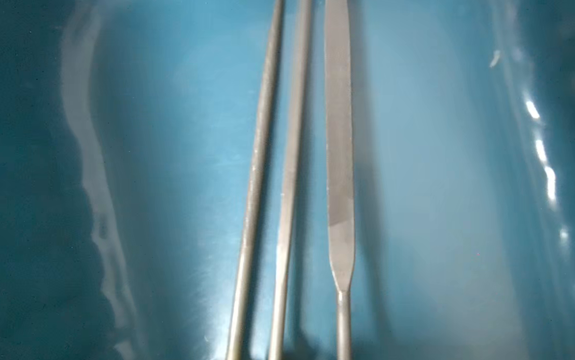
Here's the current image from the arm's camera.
In this picture, how far from the camera is pixel (238,171)? Roughly is fine.
Answer:
4 in
In this picture, how far from the camera is pixel (67,177)? Roughly is fine.
Answer:
4 in
In this picture, how far from the camera is pixel (275,345)? Roughly is fine.
Answer:
4 in
In this picture, how far from the camera is pixel (536,203)? Roughly is fine.
Answer:
4 in
